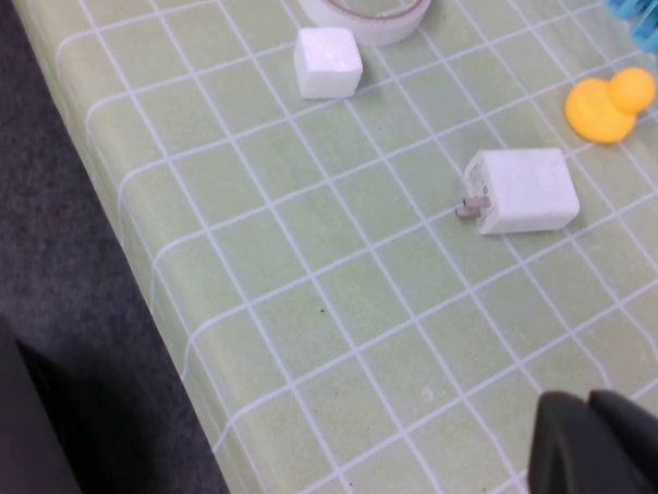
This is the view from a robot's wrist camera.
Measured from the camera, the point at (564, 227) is 40.4 cm away.
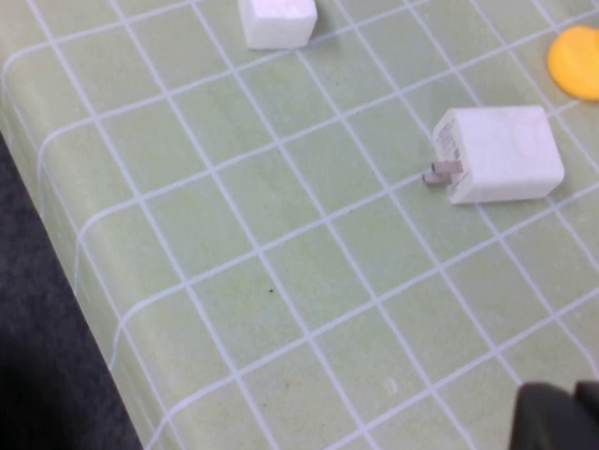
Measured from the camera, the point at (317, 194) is 37.4 cm away.
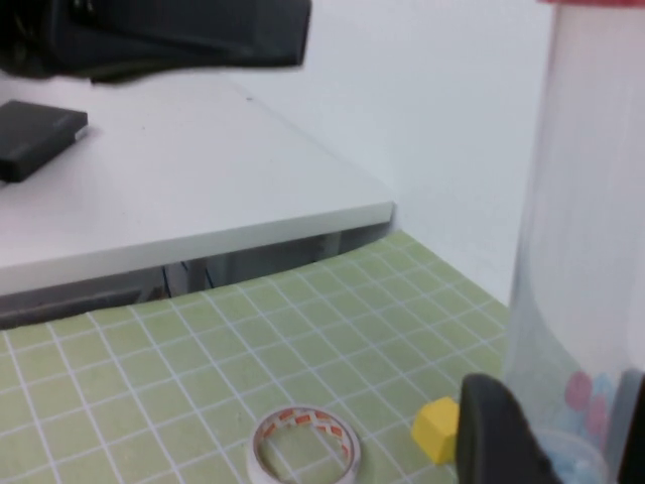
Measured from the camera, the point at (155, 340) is 58.9 cm away.
